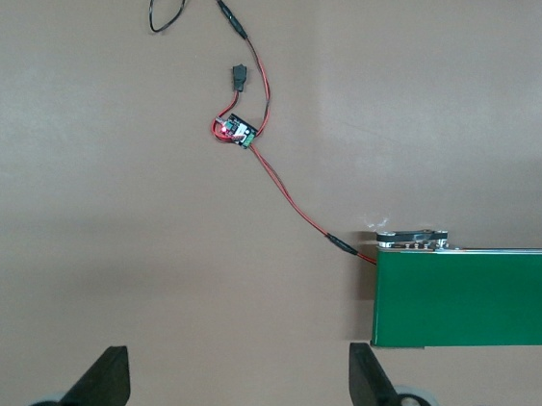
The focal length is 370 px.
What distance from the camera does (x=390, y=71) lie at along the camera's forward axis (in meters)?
0.595

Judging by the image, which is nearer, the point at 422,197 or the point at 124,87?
the point at 124,87

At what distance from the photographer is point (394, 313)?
0.566m

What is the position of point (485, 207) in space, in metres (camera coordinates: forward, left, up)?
(0.629, -0.361, -0.008)

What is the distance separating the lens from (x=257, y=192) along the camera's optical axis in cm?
60.1

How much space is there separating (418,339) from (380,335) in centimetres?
5.9

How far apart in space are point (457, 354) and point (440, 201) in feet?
0.909

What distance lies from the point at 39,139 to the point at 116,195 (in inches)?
5.64

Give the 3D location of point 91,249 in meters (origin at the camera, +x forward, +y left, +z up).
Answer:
(0.592, 0.288, -0.075)

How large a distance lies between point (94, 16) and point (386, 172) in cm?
51.0

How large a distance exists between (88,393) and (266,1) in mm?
588

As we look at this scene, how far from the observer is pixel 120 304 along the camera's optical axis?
604 mm

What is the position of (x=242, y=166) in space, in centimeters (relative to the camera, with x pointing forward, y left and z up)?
(59.5, 4.6, 5.7)

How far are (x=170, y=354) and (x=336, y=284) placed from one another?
0.303 meters

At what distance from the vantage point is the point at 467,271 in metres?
0.564

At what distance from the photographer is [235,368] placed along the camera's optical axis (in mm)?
629

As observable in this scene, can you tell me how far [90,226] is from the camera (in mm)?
588

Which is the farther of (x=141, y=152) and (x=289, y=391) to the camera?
(x=289, y=391)

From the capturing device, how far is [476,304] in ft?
1.870

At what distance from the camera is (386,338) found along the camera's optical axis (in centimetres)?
56.8

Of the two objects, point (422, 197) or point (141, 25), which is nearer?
point (141, 25)
